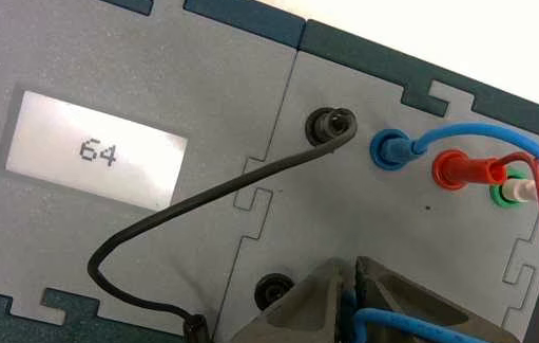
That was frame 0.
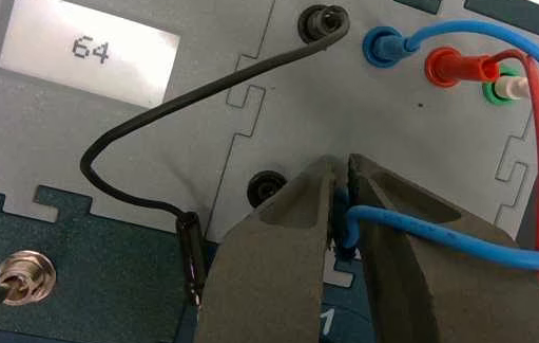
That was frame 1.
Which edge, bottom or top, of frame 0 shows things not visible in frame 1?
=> top
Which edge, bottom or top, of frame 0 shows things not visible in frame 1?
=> top
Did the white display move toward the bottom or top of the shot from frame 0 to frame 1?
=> top
